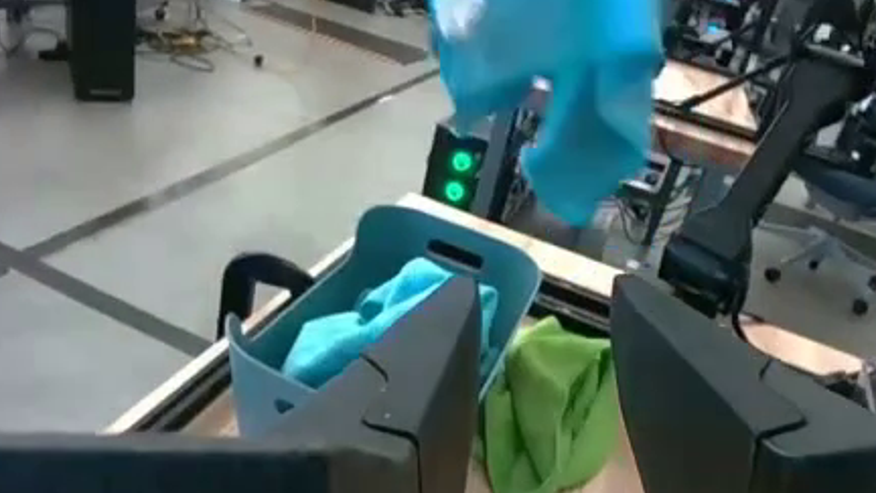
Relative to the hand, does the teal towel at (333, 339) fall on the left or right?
Left.
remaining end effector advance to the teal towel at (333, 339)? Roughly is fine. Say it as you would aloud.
Three hundred fifty-one millimetres.
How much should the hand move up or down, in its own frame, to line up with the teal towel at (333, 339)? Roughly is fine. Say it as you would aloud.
Down by two hundred twenty-nine millimetres.
